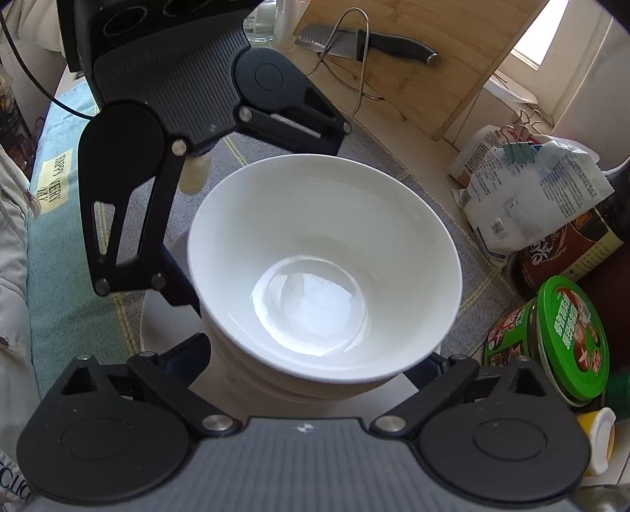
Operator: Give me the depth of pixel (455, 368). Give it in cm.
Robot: 8.4 cm
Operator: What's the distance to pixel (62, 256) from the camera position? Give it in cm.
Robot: 21.0 cm
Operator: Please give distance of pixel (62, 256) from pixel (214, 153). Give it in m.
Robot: 0.194 m
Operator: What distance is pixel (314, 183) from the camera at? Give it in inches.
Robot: 5.3 in
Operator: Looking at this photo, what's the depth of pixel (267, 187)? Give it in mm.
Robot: 130 mm
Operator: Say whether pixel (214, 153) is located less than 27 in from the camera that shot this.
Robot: yes
